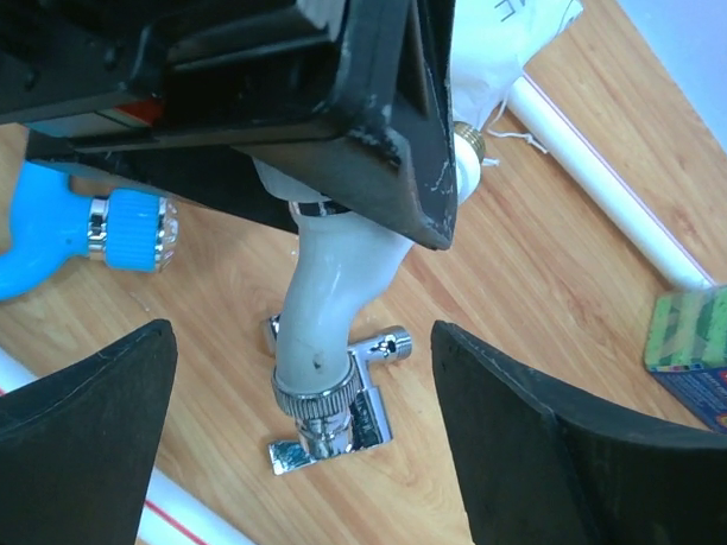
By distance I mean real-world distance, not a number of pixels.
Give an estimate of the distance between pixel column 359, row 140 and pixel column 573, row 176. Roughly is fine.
42 cm or so.
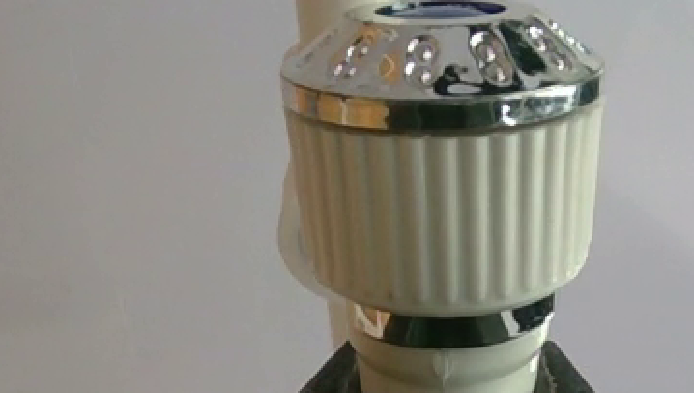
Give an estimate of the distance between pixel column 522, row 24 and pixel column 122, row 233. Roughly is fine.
50 cm or so.
